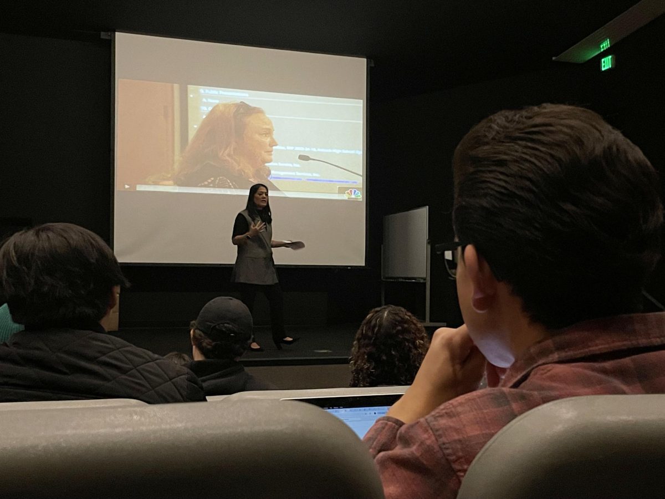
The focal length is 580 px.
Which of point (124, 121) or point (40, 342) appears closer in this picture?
point (40, 342)

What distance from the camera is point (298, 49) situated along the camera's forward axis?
19.6 ft

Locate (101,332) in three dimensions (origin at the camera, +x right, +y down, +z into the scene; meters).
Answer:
(-0.52, 0.19, 1.31)

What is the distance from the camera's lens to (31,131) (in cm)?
560

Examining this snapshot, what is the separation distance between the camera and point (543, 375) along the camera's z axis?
1.73ft

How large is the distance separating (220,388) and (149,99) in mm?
4313

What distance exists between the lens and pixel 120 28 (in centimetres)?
547

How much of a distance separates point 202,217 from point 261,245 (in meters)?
1.32

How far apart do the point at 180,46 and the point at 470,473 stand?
5784mm

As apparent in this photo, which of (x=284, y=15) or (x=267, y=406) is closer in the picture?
(x=267, y=406)

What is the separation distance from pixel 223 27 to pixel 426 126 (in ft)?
8.56

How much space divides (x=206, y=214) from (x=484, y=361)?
5.15 meters

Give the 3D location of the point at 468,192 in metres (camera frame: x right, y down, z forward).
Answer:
(0.14, -0.06, 0.60)

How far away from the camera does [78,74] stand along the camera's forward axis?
18.6ft

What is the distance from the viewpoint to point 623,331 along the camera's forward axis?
54 centimetres

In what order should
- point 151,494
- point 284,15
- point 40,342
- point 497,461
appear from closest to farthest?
point 151,494 < point 497,461 < point 40,342 < point 284,15

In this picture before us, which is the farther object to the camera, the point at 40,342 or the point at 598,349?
the point at 40,342

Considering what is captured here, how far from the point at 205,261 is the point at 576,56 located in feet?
14.8

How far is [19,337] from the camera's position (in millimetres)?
1181

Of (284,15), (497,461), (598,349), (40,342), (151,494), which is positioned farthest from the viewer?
(284,15)

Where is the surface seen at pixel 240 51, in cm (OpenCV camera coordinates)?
(-91, -195, 575)

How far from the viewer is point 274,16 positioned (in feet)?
17.5

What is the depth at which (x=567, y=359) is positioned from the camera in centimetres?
54
